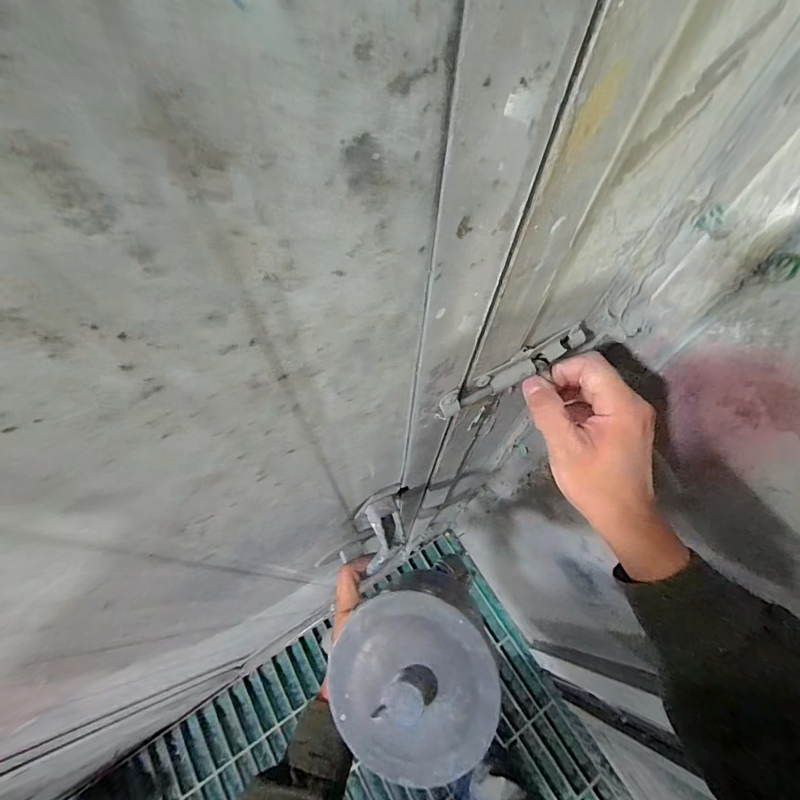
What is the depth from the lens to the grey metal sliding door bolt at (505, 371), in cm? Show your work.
Edges: (436, 410), (588, 333)
Physical size parallel to the image plane: about 11.5 cm
Size in pixels = sqrt((588 - 436)^2 + (410 - 333)^2) = 170 px
Focal length: about 380 px
Depth = focal length * physical size / size in pixels = 380 * 11.5 / 170 = 25.7 cm
